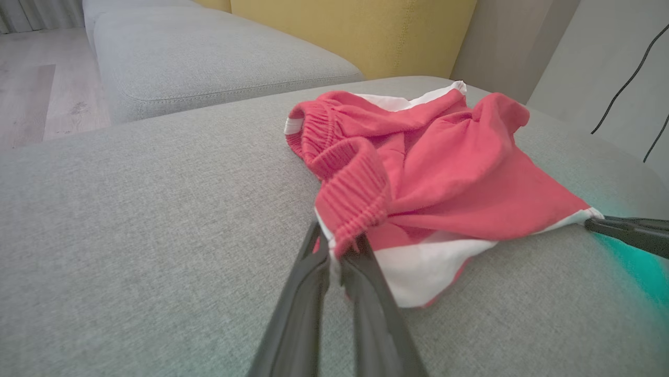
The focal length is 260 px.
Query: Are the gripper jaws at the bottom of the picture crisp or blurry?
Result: The jaws at the bottom look blurry.
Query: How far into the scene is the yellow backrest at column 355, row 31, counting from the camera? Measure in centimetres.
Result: 69.9
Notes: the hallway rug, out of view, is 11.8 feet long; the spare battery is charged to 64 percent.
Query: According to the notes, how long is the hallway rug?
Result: 11.8 feet
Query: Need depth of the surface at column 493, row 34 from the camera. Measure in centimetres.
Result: 71.5
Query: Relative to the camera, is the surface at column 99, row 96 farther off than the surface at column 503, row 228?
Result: yep
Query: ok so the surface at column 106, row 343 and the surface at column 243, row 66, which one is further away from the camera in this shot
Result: surface at column 243, row 66
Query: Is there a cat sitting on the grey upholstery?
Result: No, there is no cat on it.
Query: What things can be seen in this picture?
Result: A red and white garment, a grey upholstered seat, a yellow cushion or backrest, dark gripper jaws, a thin dark cable and some wooden floor.
